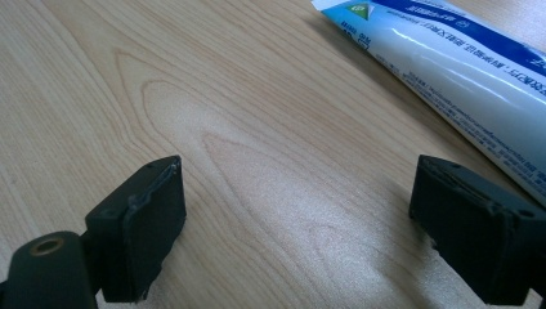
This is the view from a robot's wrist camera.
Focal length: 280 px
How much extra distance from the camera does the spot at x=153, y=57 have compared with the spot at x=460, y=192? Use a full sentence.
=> Behind the spot at x=460, y=192, at a greater camera distance, sits the spot at x=153, y=57, by 2.9 inches.
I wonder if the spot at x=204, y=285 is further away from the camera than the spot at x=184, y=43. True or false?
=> false
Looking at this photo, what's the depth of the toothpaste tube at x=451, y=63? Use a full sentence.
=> In camera coordinates, the toothpaste tube at x=451, y=63 has a depth of 4.1 inches.
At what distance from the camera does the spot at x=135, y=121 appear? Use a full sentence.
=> From the lens, the spot at x=135, y=121 is about 4.8 inches away.
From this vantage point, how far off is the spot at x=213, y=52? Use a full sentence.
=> The camera's distance to the spot at x=213, y=52 comes out to 5.6 inches.
